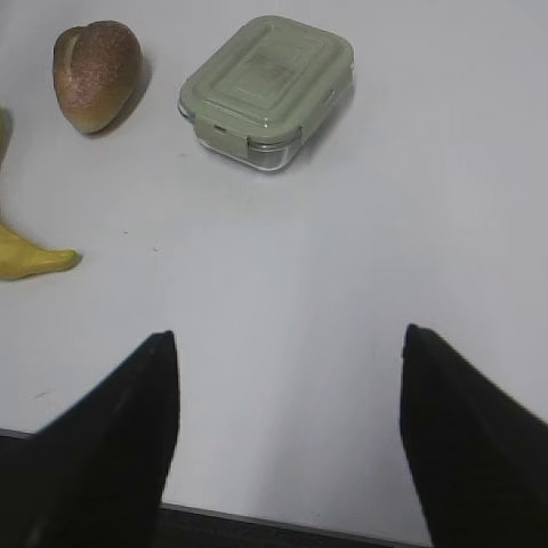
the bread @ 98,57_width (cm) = 6.7
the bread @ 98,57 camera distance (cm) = 45.2
